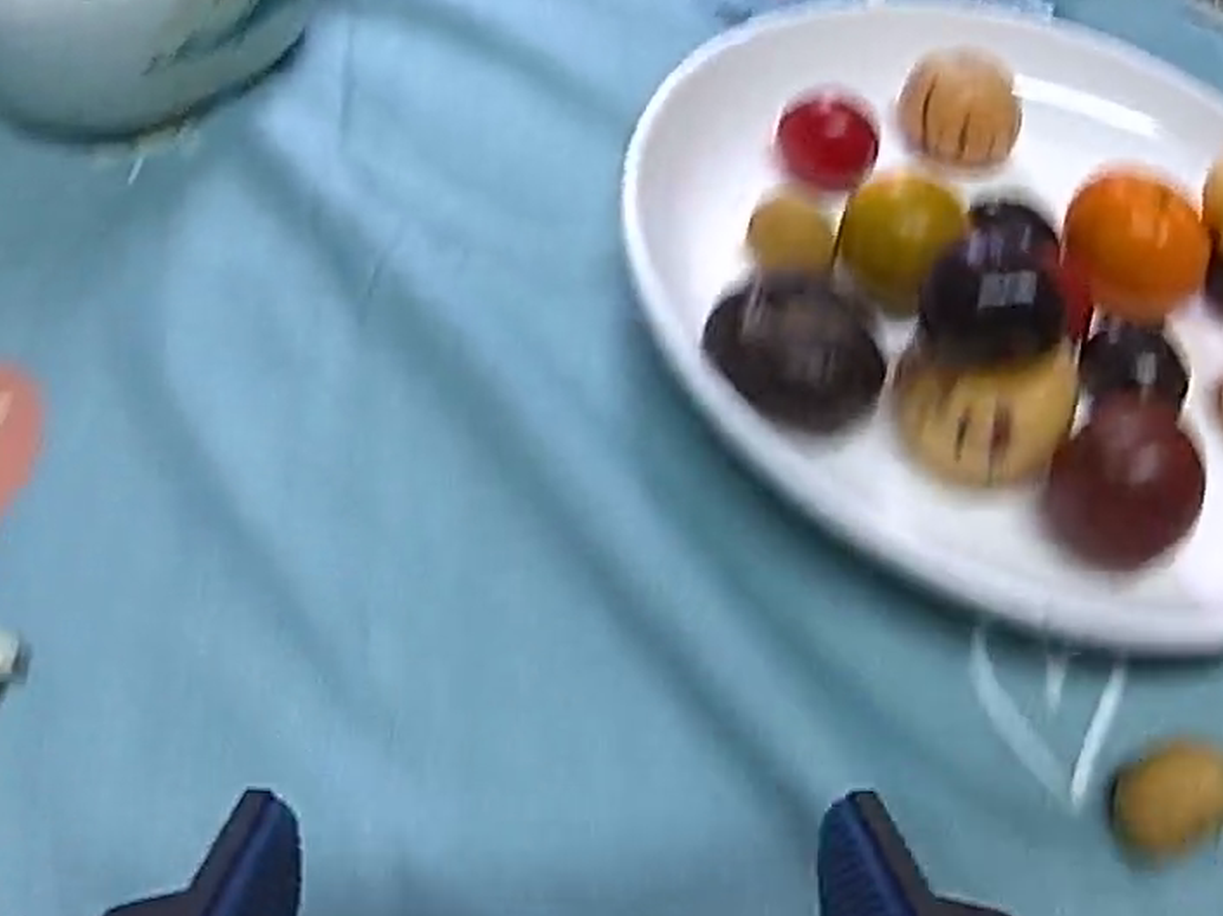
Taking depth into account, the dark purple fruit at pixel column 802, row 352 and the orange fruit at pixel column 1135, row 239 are 11.5 cm apart.
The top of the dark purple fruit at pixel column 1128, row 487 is 4.1 cm above the table.
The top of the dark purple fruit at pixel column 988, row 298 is 6.0 cm above the table.
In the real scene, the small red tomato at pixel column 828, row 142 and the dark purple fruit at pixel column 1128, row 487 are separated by 14.0 cm, point to point.
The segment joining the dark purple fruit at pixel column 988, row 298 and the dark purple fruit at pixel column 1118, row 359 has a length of 6.5 cm.
